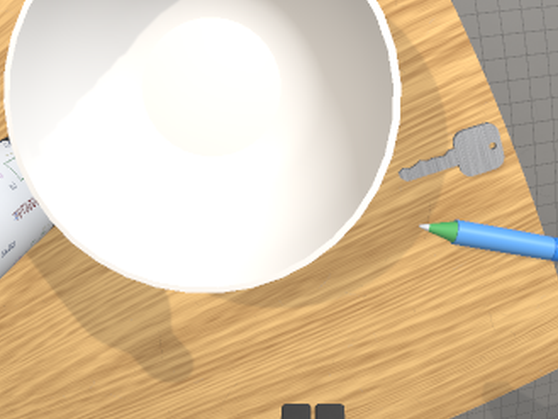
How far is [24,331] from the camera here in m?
0.314

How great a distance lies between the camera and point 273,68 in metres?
0.246

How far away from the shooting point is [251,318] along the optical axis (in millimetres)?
299

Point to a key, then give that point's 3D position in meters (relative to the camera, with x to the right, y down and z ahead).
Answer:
(463, 153), at (0.092, -0.029, 0.255)

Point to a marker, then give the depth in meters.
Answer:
(499, 240), 0.260 meters

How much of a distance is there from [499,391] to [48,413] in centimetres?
31.2

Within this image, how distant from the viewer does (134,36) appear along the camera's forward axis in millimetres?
241

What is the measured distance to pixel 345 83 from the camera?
0.751ft

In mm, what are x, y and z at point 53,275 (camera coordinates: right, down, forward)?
(-135, 38, 297)

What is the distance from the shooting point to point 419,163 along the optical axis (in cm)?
25.9

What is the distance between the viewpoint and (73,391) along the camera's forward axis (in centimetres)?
32.9

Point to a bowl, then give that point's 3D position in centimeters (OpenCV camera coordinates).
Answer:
(202, 94), at (-3.7, -5.6, 25.2)

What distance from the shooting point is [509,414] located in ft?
1.046

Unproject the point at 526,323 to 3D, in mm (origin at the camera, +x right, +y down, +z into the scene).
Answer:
(149, 68, 292)
